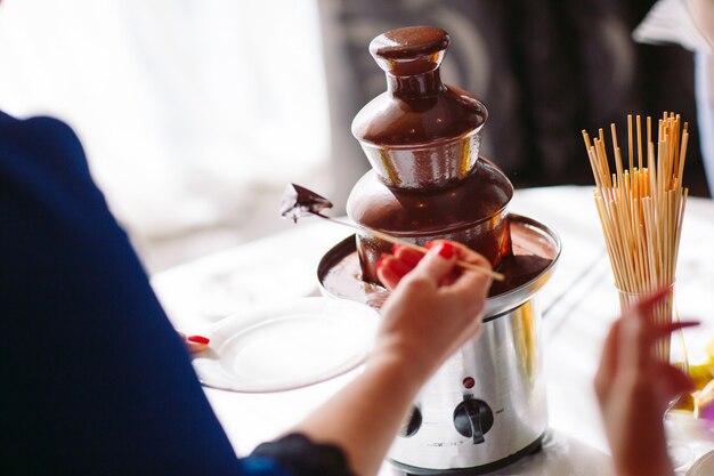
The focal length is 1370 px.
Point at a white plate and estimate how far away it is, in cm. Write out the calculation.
Location: (286, 344)
Edge pixels: (195, 366), (375, 325)
Span in pixels = sqrt((375 - 195)**2 + (366 - 325)**2) = 185 px
Actual span ~ 16.0 cm
Depth = focal length * actual span / span in pixels = 1370 * 16.0 / 185 = 118.5 cm
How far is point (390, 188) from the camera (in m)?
1.221
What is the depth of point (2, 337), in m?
0.897
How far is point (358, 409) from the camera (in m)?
0.991
